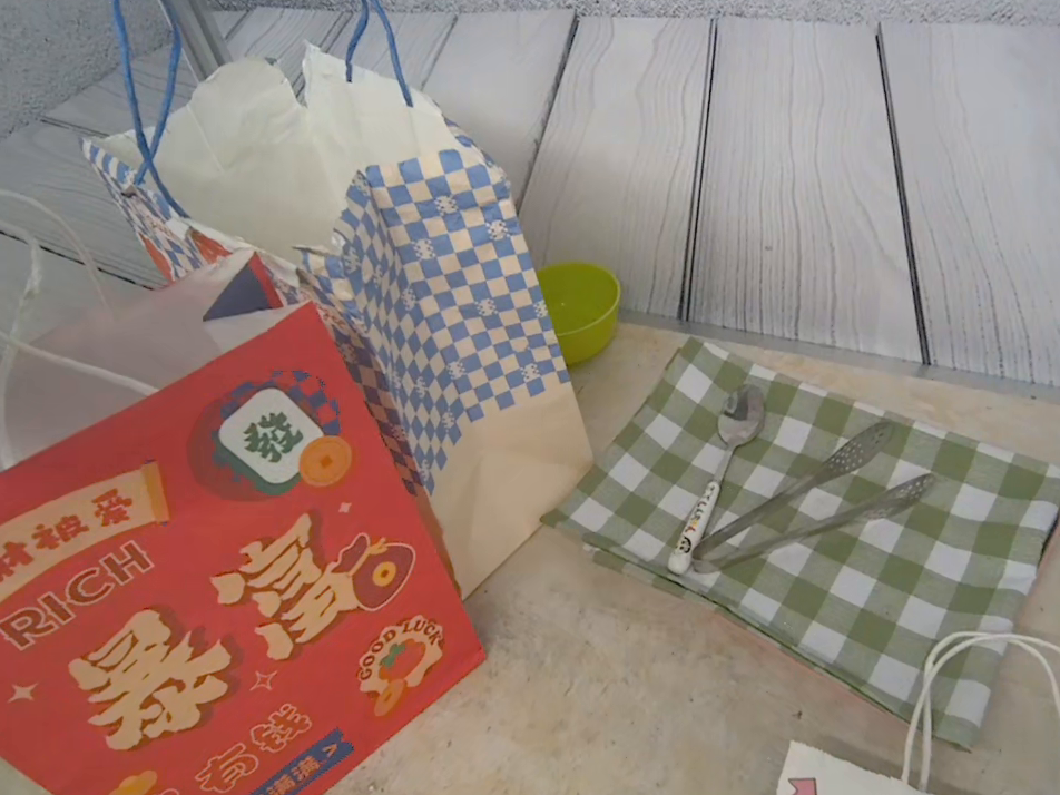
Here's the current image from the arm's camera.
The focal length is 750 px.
Which one is deeper in the image, the green bowl or the green checked cloth?
1: the green bowl 2: the green checked cloth
1
Where along the depth axis is the red bag, counting from the camera?
1: 14 inches 2: 7 inches
1
What is the maximum extent of the green checked cloth?
1: 12 inches 2: 7 inches
1
